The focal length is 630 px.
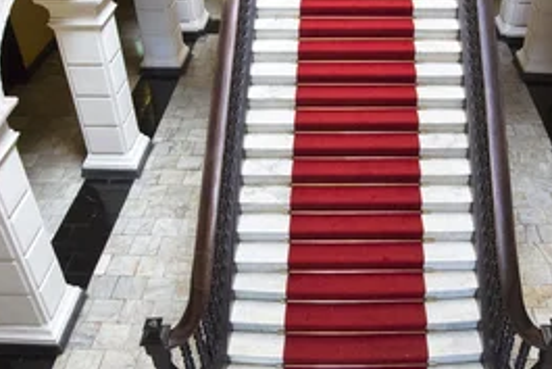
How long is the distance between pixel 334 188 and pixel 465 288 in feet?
4.63

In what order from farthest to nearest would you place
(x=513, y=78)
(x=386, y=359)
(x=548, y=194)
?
(x=513, y=78)
(x=548, y=194)
(x=386, y=359)

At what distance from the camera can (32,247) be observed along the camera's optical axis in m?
5.67

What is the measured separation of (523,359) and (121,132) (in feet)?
17.7

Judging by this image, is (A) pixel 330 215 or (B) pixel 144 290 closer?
(A) pixel 330 215

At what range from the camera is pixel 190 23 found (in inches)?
443

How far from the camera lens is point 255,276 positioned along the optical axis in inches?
211

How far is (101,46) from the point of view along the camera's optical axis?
715 centimetres

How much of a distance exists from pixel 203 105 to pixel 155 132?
888 millimetres

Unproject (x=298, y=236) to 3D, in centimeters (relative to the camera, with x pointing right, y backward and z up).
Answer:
(21, -538, -44)

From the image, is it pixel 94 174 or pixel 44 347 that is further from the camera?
pixel 94 174

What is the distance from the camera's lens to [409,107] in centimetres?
570

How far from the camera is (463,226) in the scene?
5227 millimetres

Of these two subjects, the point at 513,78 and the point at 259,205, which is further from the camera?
the point at 513,78

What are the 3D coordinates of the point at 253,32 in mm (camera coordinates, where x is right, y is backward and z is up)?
(-198, -6109, 1454)

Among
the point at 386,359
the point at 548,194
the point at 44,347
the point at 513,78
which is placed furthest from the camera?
the point at 513,78

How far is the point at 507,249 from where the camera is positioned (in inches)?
171

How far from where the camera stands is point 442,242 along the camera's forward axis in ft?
17.3

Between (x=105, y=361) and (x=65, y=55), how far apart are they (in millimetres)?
3419

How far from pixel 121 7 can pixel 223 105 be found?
897 centimetres

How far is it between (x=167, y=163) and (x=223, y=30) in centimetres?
340

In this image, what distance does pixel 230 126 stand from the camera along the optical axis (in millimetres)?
5313

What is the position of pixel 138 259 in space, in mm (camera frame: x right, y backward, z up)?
(-1422, -6895, -794)
